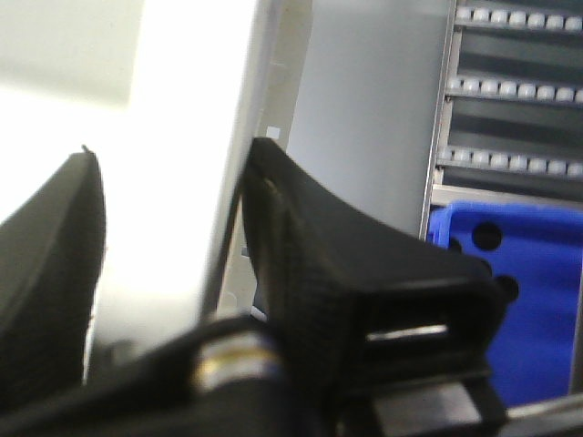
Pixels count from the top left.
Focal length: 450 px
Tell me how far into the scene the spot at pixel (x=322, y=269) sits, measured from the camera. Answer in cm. around 6.5 cm
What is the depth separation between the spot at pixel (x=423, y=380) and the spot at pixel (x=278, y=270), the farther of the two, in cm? around 3.0 cm
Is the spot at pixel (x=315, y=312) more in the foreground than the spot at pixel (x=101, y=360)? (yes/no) yes
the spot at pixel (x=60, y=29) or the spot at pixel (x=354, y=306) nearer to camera the spot at pixel (x=354, y=306)
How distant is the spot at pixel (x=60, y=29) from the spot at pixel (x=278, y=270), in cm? around 23.9 cm
